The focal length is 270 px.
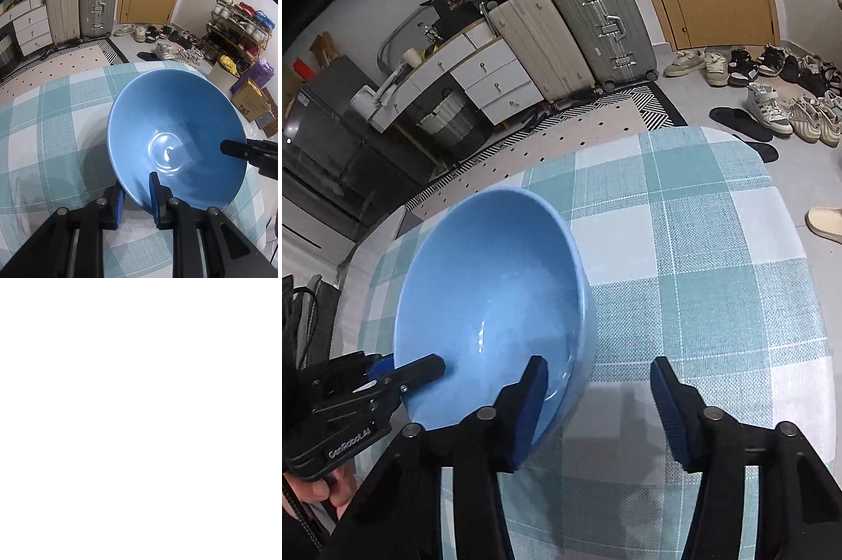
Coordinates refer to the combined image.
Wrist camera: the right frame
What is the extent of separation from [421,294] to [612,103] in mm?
1289

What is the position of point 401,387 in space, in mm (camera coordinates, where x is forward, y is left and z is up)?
(147, 113, -69)

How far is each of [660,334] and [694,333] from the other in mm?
24

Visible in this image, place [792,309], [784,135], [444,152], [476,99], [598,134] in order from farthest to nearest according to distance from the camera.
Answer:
[444,152] → [476,99] → [598,134] → [784,135] → [792,309]

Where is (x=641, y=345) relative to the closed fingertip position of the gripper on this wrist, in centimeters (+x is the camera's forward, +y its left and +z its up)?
(4.9, -3.7, 0.0)

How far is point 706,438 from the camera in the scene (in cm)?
6.0

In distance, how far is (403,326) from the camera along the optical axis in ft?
0.568

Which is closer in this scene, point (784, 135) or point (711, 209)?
point (711, 209)

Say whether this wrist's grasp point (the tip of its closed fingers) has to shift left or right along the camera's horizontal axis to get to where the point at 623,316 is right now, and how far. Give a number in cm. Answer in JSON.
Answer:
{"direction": "right", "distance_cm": 2.7}

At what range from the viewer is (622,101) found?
3.436ft

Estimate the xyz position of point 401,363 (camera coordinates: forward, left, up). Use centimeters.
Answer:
(16.7, 12.4, -5.9)

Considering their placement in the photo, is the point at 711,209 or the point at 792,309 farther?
the point at 711,209

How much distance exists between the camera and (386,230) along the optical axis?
0.793m

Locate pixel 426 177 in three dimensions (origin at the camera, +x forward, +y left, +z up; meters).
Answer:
(1.712, 1.040, 0.780)

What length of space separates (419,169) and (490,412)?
207.6 centimetres

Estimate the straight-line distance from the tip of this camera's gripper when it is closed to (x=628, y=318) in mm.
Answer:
71

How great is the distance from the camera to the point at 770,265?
0.147 metres

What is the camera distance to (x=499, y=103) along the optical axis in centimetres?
122.4

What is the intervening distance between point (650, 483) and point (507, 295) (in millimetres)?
170

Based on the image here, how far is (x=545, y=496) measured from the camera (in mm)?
158

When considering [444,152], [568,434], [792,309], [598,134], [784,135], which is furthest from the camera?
[444,152]

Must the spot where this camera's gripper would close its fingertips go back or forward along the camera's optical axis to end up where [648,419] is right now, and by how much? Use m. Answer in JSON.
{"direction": "forward", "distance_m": 0.026}

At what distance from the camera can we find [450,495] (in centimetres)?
19.4

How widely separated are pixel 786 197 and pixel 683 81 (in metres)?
0.875

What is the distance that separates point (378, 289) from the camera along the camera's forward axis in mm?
436

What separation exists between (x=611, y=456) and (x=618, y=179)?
243mm

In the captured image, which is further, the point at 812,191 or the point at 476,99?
the point at 476,99
